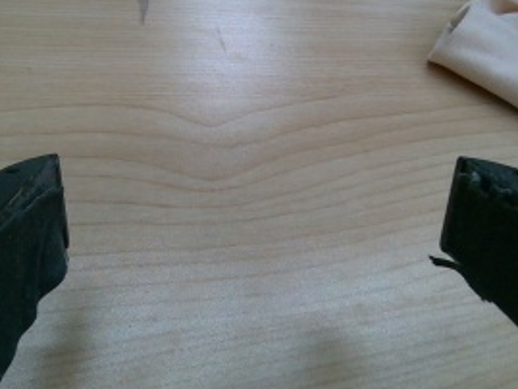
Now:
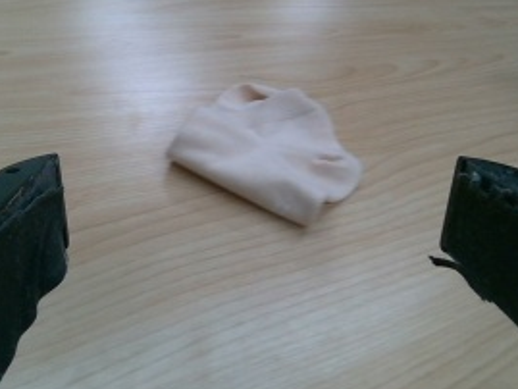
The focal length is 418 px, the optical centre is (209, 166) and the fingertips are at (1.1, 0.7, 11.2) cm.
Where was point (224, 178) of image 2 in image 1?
[508, 85]
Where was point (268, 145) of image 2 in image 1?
out of view
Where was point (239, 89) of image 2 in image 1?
out of view
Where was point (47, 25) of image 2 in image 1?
out of view
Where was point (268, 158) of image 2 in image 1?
out of view
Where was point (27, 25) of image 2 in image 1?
out of view
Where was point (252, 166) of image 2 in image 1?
out of view
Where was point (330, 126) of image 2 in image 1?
out of view
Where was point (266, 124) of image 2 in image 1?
out of view
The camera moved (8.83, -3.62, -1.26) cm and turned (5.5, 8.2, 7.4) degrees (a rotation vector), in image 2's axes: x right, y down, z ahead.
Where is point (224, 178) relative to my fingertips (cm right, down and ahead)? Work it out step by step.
Match in image 1: (508, 85)
Lens distortion: small
Without the rotation = (508, 85) rotated by (-5.5, -8.2, -7.4) degrees = (413, 101)
Disparity in x = 413 − 224 = 189 px
Pixels from centre = 413 − 209 = 204 px
Depth = (focal length × move right − pixels from centre × move ahead) ÷ disparity = (418 × 8.83 − 204 × (-1.26)) ÷ 189 = (3690.94 − (-257.04)) ÷ 189 = 3947.98 ÷ 189 = 20.9 cm
Right of the camera = (x − centre x) × depth ÷ focal length = (224 − 209) × 20.9 ÷ 418 = 0.8 cm
Down from the camera = (y − centre y) × depth ÷ focal length = (178 − 166) × 20.9 ÷ 418 = 0.6 cm
Offset = (right, down, depth) − fingertips = (0.8, 0.6, 20.9) − (1.1, 0.7, 11.2) = (-0.3, -0.1, 9.7) cm
If I closed now, would that point be between the fingertips? no
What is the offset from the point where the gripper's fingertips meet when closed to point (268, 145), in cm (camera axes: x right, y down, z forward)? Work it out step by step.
Match in image 1: out of view, so can't triangulate
Depth by eye ≈ 22.2 cm
Right of the camera = (x − centre x) × depth ÷ focal length = (268 − 209) × 22.2 ÷ 418 = 3.1 cm
Down from the camera = (y − centre y) × depth ÷ focal length = (145 − 166) × 22.2 ÷ 418 = -1.1 cm
Offset = (right, down, depth) − fingertips = (3.1, -1.1, 22.2) − (1.1, 0.7, 11.2) = (2.0, -1.8, 11.0) cm
If I closed now, would that point be between the fingertips? no
